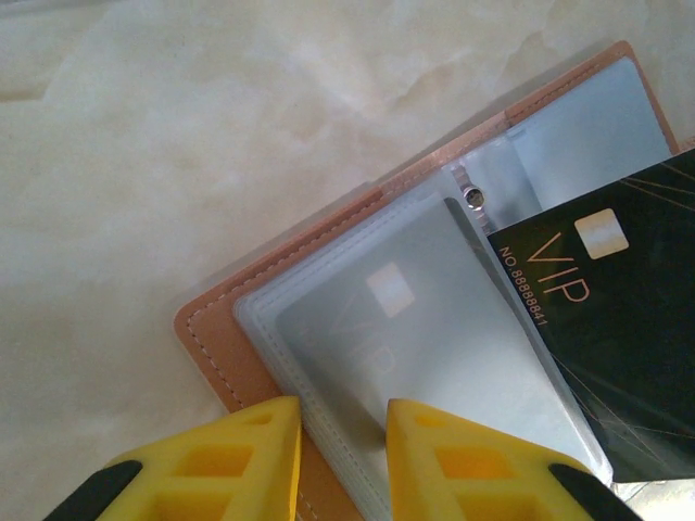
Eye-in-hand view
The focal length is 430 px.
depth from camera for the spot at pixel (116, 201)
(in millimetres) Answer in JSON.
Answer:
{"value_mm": 88}
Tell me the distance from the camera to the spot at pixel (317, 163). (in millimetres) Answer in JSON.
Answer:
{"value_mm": 104}
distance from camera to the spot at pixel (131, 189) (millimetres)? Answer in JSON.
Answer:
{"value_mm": 89}
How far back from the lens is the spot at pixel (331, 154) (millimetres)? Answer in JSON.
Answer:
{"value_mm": 105}
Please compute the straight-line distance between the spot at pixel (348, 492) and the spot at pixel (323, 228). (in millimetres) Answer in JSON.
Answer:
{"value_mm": 60}
